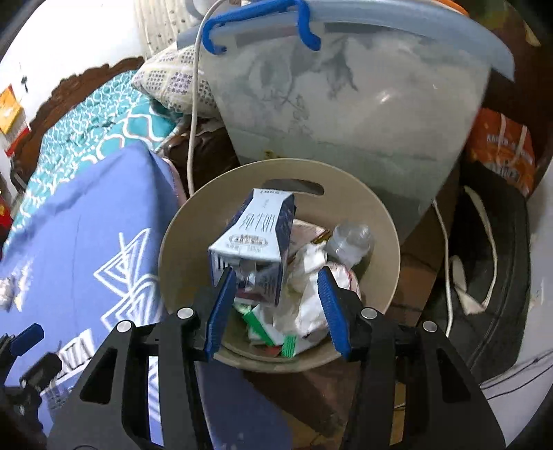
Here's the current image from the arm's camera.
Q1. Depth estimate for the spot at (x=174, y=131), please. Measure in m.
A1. 0.451 metres.

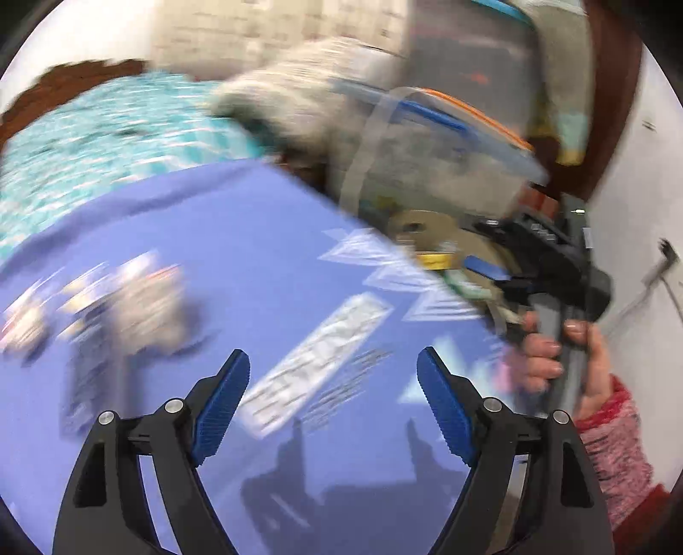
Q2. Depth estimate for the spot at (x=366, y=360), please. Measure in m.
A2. 0.224 metres.

